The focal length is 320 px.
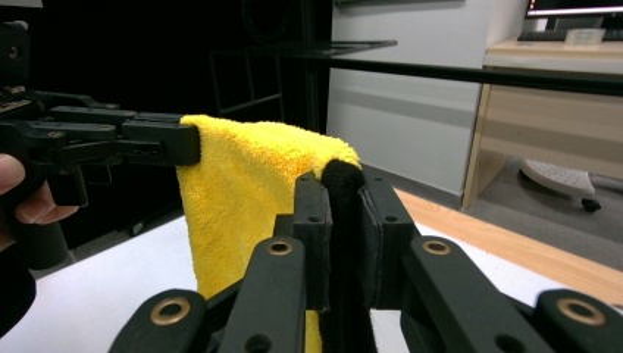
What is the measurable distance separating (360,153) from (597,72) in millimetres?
1069

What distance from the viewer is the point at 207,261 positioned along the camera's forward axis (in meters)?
0.20

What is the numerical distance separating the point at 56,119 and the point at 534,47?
1.43m

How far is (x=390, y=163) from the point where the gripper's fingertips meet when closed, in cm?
168.6

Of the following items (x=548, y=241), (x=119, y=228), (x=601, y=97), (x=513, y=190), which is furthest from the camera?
(x=513, y=190)

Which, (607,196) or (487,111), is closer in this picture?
(487,111)

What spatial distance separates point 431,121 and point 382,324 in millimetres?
1306

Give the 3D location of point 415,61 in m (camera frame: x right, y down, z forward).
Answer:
(0.464, -0.513, 1.418)

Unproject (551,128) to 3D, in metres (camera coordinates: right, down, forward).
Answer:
(0.911, -0.179, 1.198)

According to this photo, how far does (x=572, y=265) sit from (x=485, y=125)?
3.515 feet

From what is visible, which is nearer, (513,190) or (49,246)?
(49,246)

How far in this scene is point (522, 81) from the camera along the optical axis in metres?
0.92

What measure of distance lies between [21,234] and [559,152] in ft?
5.01

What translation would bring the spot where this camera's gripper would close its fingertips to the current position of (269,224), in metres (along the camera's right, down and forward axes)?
(-0.027, 0.015, 0.031)

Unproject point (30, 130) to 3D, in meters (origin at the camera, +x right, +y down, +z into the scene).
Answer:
(-0.138, -0.023, 0.155)

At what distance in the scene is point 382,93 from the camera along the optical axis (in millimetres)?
1604

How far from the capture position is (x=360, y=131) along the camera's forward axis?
1796 millimetres

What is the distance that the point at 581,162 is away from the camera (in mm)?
1179

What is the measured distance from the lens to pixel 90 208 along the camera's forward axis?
4.345 feet

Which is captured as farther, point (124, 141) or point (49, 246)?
point (49, 246)

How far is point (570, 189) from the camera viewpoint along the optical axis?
1481mm

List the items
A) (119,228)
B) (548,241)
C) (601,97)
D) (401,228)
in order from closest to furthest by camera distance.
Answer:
1. (401,228)
2. (601,97)
3. (548,241)
4. (119,228)

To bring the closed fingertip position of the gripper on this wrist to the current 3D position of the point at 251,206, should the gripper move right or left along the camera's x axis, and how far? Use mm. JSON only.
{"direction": "left", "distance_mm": 38}

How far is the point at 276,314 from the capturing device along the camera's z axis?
49 mm

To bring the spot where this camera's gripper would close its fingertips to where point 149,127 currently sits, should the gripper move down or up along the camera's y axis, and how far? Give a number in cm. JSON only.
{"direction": "up", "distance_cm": 3.3}

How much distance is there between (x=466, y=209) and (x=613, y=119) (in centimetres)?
63.8

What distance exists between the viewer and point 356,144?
1.85 meters
